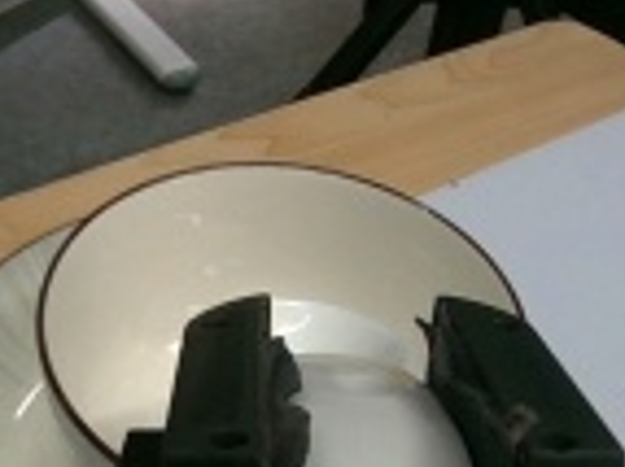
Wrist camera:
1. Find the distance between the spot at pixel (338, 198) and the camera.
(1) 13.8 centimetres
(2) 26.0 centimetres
(2)
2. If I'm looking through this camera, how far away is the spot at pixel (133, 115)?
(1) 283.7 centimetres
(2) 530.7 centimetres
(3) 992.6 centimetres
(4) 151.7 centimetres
(4)
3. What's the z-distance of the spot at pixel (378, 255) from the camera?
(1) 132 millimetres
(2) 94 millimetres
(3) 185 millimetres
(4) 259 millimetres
(4)
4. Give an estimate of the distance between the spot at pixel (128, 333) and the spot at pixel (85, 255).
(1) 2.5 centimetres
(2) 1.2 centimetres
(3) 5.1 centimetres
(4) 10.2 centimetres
(1)
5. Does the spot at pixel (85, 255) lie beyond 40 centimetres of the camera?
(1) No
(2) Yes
(1)
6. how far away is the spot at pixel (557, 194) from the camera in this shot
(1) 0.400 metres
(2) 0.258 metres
(1)
